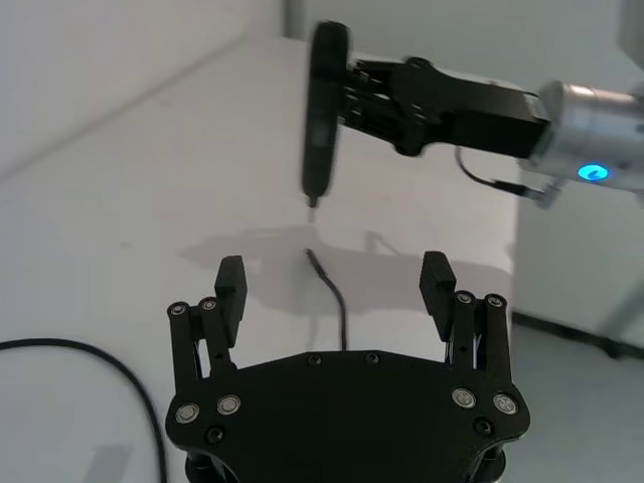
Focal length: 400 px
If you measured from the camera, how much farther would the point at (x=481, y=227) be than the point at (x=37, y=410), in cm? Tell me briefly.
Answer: The gap is 20 centimetres.
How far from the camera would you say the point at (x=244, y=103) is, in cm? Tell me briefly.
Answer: Maybe 68 centimetres.
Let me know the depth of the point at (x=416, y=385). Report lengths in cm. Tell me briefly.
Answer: Maybe 11 centimetres.
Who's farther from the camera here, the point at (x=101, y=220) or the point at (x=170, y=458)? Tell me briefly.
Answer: The point at (x=101, y=220) is farther.
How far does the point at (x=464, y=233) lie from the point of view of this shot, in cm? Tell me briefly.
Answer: Estimated at 47 centimetres.
